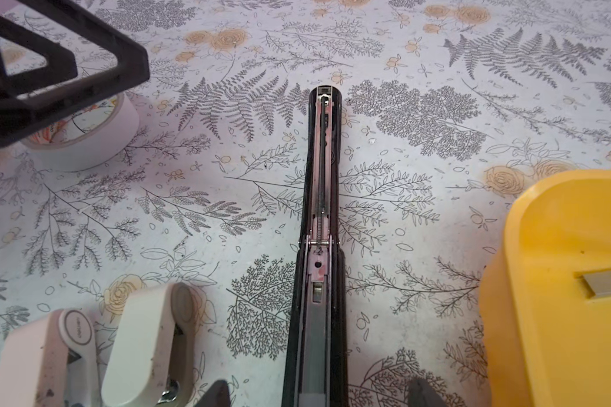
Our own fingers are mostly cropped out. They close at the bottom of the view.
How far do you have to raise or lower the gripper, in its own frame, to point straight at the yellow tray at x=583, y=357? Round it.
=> The up/down offset of the yellow tray at x=583, y=357 from the tool axis, in the end effector's frame, is 4 cm down.
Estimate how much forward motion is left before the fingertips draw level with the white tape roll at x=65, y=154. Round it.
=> Something like 18 cm.
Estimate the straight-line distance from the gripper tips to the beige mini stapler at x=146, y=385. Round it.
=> About 9 cm.
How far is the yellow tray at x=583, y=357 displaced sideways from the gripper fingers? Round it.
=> 14 cm to the right, approximately.
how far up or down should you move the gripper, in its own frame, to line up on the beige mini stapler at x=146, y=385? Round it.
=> In the end effector's frame, the vertical correction needed to align with the beige mini stapler at x=146, y=385 is 3 cm down.
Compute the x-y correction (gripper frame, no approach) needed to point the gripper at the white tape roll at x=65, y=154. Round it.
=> The in-plane displacement from the gripper axis to the white tape roll at x=65, y=154 amounts to 21 cm to the left and 3 cm up.
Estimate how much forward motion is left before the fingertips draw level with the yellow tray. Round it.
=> 5 cm ahead.
